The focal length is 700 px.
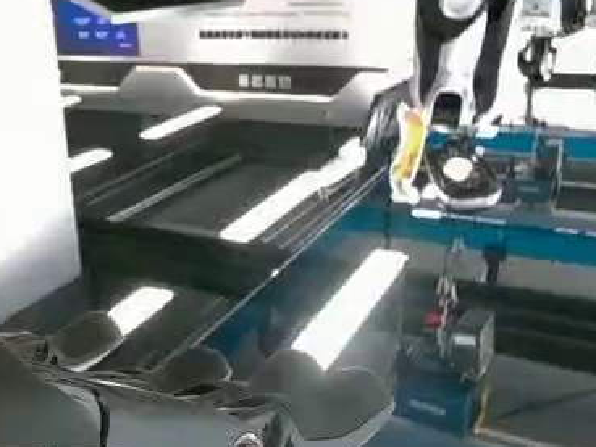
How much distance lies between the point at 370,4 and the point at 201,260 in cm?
431.6

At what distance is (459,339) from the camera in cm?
231.1

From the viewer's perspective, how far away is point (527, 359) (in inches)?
140.82

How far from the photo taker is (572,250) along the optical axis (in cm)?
443.3

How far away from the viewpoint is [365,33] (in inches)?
303.02

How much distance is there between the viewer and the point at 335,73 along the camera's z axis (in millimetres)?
7963

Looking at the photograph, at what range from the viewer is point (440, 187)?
7.339 ft

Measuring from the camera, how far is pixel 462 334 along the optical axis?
2.32 meters

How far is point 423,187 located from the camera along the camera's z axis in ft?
7.45

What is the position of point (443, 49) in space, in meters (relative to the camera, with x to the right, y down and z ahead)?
(0.364, -0.448, 1.833)

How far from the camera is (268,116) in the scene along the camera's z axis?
837.7 centimetres

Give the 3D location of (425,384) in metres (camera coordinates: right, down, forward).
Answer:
(0.404, 0.525, 2.392)

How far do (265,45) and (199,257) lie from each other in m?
4.39

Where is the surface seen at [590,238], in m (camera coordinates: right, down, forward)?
(1.686, 0.078, 4.372)
